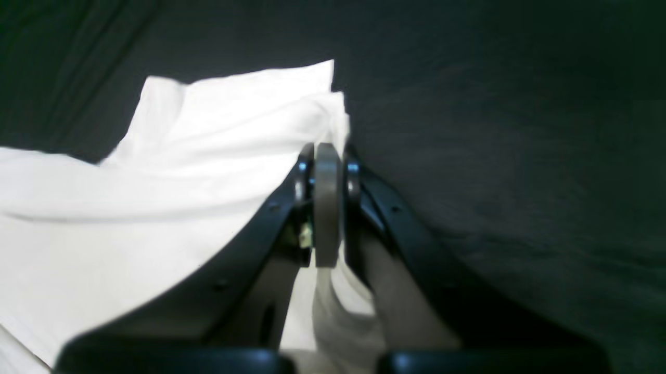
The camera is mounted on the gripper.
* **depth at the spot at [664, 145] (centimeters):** 16
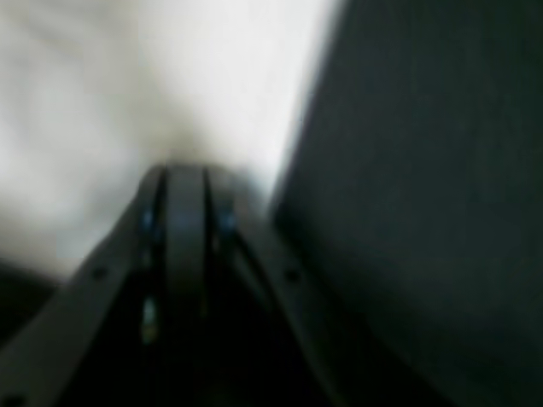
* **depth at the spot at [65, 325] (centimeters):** 7
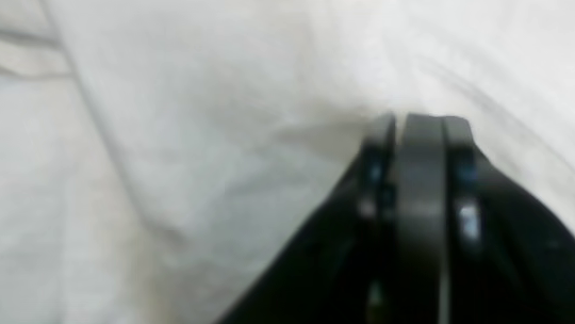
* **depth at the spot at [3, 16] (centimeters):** 16
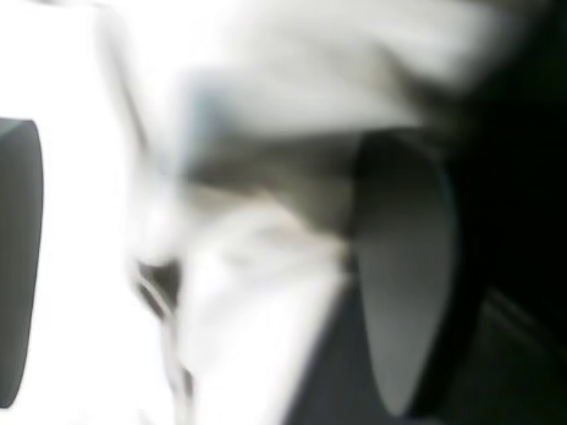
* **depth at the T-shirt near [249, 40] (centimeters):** 14
